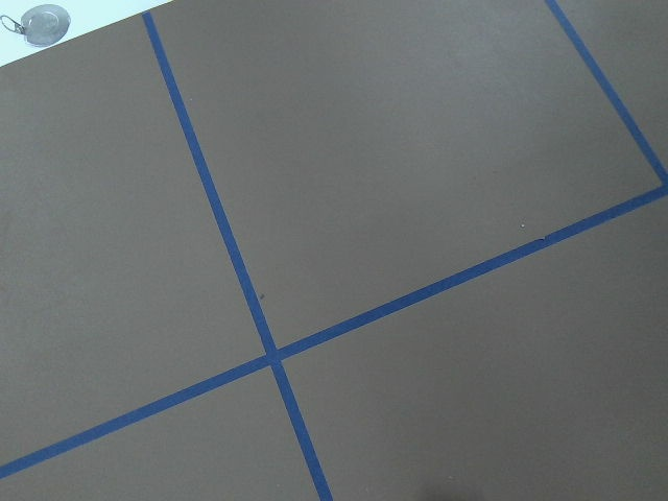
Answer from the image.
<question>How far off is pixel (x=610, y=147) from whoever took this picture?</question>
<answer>466 mm</answer>
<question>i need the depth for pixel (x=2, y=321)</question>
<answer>449 mm</answer>
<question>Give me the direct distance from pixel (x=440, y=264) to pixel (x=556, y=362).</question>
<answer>129 mm</answer>
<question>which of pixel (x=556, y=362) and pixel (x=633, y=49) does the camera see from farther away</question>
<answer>pixel (x=633, y=49)</answer>
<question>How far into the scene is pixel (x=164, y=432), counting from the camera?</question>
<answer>419 mm</answer>
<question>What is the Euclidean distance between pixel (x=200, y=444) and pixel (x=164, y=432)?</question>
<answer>34 mm</answer>
